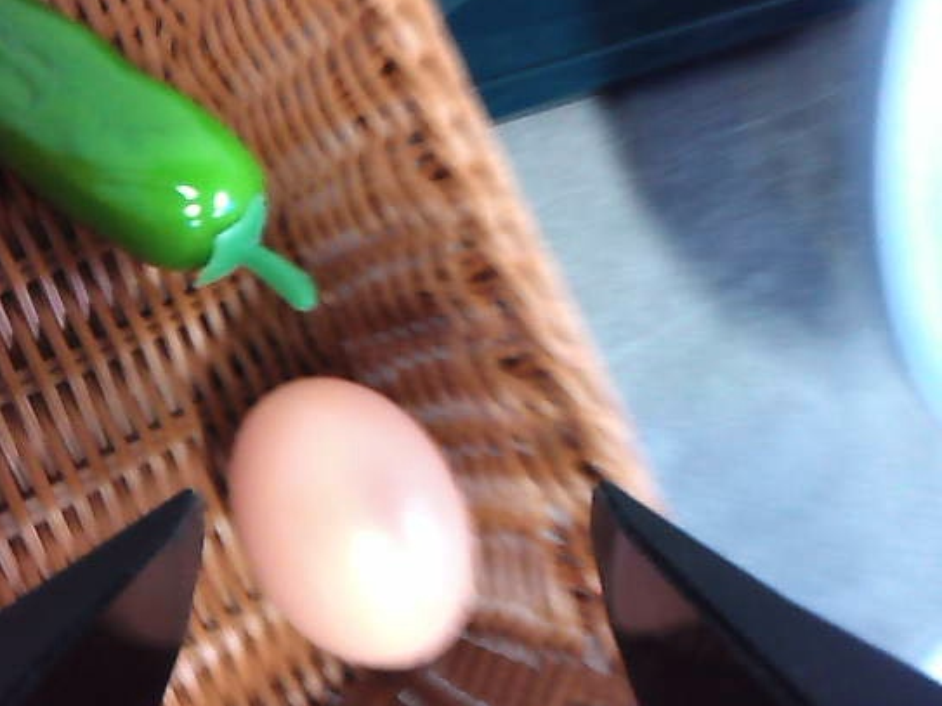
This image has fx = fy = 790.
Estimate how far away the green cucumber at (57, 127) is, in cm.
14.7
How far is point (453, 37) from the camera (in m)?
0.22
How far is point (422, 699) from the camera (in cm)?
17.8
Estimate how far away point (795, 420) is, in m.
0.27
